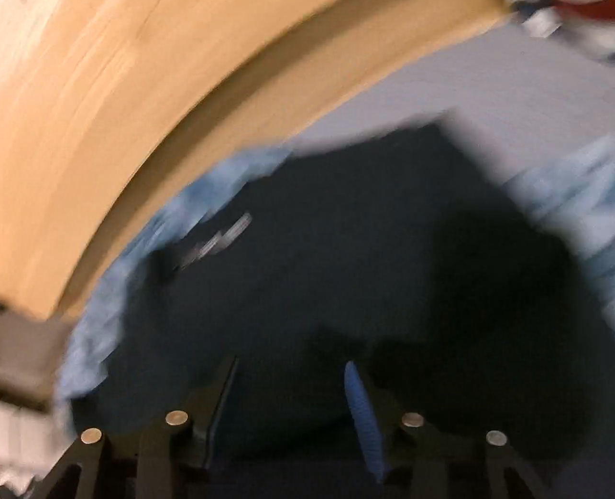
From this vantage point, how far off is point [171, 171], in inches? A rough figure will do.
About 13 inches.
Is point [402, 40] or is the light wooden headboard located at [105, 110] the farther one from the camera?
It's point [402, 40].
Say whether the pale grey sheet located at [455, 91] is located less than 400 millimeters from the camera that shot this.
yes
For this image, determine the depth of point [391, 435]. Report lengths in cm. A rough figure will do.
7 centimeters or so.
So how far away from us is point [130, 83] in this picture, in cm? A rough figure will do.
Point [130, 83] sits about 23 centimeters away.
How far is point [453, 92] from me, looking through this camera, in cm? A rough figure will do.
It's 23 centimeters away.
